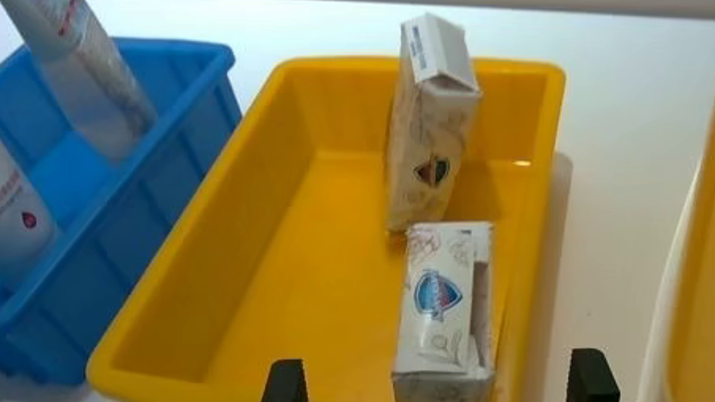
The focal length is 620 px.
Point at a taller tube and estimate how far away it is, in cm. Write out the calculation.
Pixel: (57, 38)
Opposite edges: (31, 53), (93, 13)
Size in pixels = √((93 - 31)² + (53 - 13)²) = 74 px
Actual size ≈ 4.3 cm
Depth = focal length × actual size / size in pixels = 620 × 4.3 / 74 = 36.0 cm
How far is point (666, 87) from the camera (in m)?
0.441
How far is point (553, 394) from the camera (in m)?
0.306
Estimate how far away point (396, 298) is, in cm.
34.9
